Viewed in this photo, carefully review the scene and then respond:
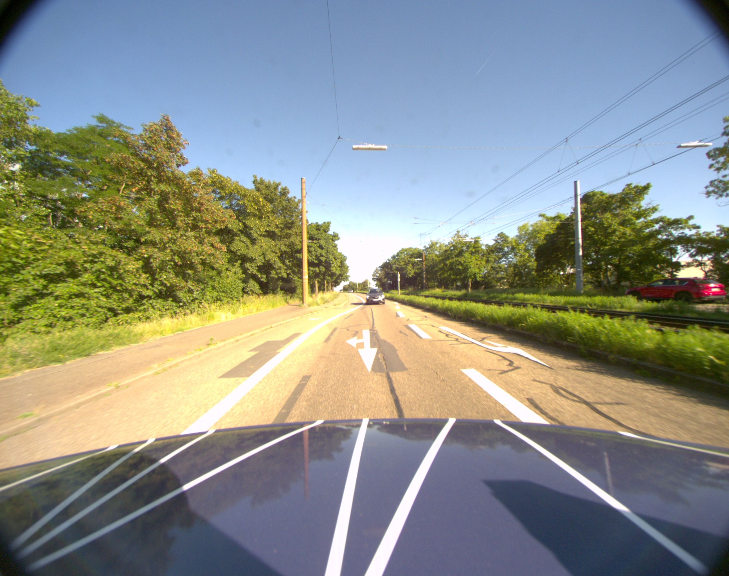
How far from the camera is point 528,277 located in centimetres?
4465

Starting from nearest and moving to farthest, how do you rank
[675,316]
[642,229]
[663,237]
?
1. [675,316]
2. [663,237]
3. [642,229]

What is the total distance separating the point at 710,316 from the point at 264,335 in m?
16.6

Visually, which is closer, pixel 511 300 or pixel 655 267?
pixel 511 300

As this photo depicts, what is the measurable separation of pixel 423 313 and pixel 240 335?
31.8 feet

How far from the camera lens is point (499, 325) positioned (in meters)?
8.77

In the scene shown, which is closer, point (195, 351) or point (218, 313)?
point (195, 351)

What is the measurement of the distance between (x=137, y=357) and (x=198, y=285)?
9.21 meters

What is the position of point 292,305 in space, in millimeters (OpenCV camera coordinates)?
(-7320, 1406, 25339)

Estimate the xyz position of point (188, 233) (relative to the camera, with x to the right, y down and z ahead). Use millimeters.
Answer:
(-9132, -2961, 13158)

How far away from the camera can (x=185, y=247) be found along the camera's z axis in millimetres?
11331

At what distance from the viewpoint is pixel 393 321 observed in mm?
11647

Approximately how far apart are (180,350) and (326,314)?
11.0 meters

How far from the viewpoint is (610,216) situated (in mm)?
24417

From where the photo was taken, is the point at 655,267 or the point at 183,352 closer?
the point at 183,352

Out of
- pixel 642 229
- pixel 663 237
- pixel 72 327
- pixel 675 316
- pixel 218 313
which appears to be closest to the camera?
pixel 72 327

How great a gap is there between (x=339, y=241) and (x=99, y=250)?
1648 centimetres

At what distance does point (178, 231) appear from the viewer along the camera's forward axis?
42.0 feet

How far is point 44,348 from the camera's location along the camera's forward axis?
5.91 metres

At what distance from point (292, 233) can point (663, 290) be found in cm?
2934

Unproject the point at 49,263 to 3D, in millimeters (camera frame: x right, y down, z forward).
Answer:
(-9638, -844, 7795)

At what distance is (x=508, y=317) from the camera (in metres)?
8.20

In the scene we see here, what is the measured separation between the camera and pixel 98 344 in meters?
7.01
